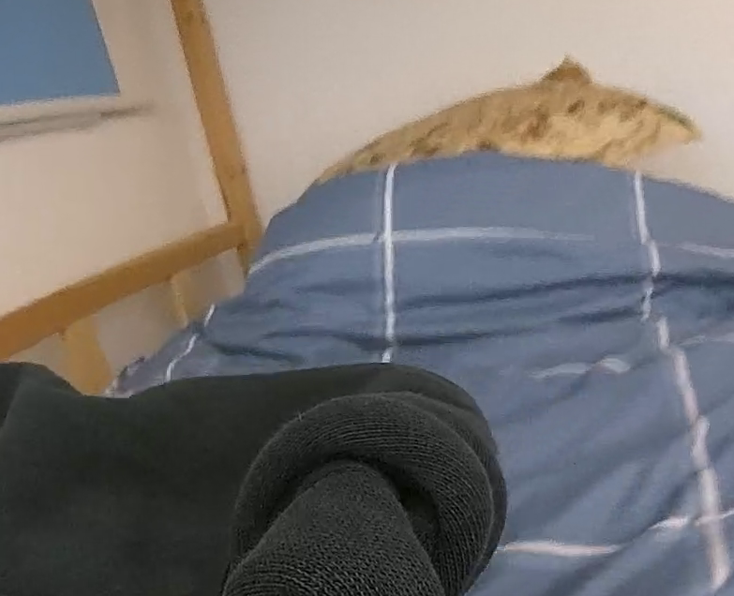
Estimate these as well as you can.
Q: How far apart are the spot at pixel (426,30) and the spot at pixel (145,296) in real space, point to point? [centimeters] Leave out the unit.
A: 74.2
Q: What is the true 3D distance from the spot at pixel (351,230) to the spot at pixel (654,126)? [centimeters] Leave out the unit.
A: 43.8
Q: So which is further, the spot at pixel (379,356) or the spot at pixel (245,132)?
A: spot at pixel (245,132)
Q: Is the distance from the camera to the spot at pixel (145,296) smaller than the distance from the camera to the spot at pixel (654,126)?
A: No
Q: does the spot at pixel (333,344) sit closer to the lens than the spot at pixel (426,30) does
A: Yes
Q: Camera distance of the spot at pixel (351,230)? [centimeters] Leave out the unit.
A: 72.8
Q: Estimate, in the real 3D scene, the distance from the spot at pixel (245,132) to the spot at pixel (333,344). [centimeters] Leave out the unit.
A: 73.6
